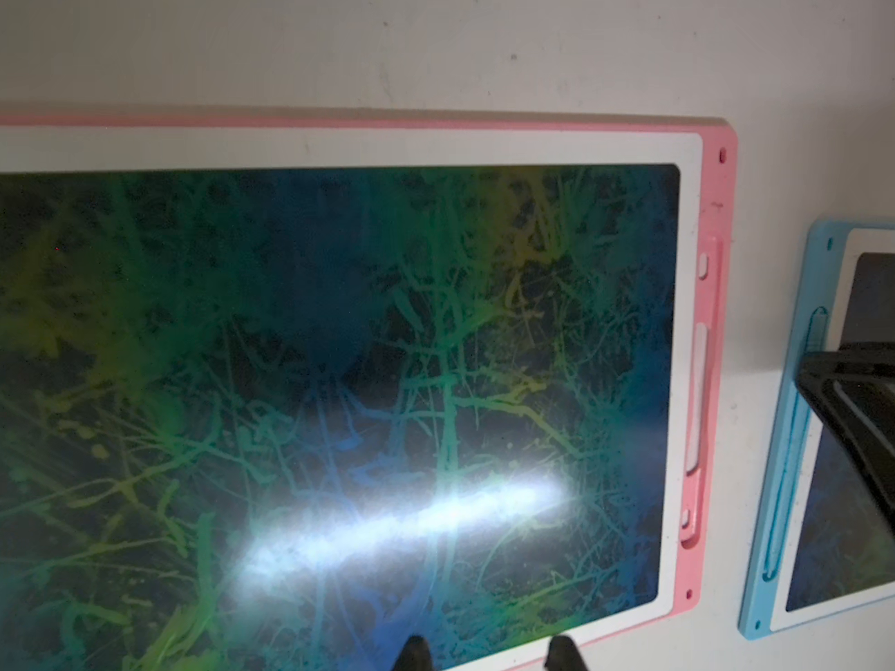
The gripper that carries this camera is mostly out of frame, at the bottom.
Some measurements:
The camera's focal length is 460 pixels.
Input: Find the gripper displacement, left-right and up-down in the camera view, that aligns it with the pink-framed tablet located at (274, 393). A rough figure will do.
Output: left 64 mm, up 27 mm
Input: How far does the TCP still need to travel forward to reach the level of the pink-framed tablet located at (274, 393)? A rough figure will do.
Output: approximately 61 mm
